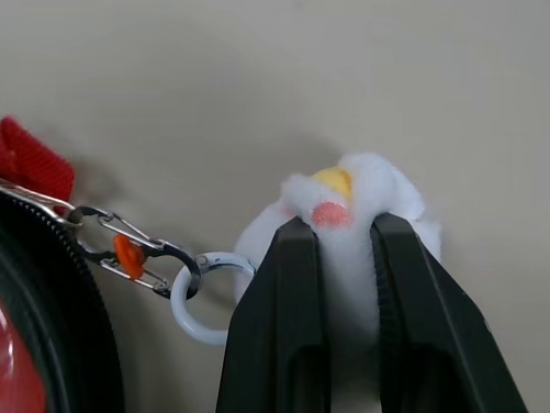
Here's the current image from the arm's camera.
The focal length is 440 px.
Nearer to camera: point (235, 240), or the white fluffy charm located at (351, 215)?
The white fluffy charm located at (351, 215)
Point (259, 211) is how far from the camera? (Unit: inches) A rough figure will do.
Approx. 5 in
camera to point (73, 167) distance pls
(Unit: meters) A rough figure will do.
Approx. 0.12 m
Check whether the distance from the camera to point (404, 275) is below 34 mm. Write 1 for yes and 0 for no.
0
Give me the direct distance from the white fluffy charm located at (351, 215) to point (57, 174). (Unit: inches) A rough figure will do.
Approx. 3 in
